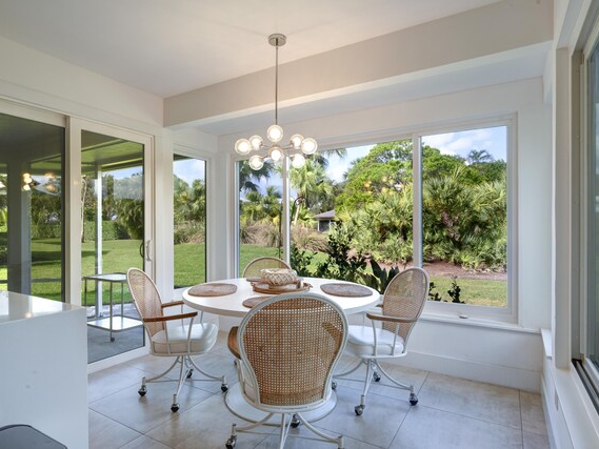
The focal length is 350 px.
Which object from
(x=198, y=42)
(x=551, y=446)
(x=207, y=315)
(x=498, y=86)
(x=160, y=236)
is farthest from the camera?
(x=207, y=315)

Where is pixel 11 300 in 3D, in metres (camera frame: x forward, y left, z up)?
(1.29, 1.10, -0.29)

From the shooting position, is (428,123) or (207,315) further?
(207,315)

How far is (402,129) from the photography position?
3.42 metres

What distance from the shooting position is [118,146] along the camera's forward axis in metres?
3.27

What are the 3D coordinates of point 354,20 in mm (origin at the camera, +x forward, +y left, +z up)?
(2222, -346, 1297)

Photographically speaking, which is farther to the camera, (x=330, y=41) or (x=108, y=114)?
(x=108, y=114)

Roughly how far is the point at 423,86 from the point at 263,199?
7.22 feet

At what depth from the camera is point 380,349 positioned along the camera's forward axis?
2.42 metres

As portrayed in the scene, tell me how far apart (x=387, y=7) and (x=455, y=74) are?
38.1 inches

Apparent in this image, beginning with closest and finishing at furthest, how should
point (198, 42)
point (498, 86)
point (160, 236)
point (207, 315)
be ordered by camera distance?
point (198, 42) → point (498, 86) → point (160, 236) → point (207, 315)

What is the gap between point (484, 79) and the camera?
2867 millimetres

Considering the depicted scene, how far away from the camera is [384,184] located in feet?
11.7

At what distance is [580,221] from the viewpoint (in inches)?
71.3

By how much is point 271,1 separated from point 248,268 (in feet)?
7.49

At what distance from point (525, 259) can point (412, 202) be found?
1.04 m

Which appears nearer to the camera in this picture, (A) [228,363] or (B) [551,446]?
(B) [551,446]

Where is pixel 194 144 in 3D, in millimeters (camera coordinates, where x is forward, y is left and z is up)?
(4156, 1273, 965)

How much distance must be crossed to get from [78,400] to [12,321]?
0.36m

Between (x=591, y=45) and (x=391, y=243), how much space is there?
86.0 inches

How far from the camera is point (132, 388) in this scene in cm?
271

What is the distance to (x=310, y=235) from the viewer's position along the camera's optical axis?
405 centimetres

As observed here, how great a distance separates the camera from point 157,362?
3252 mm
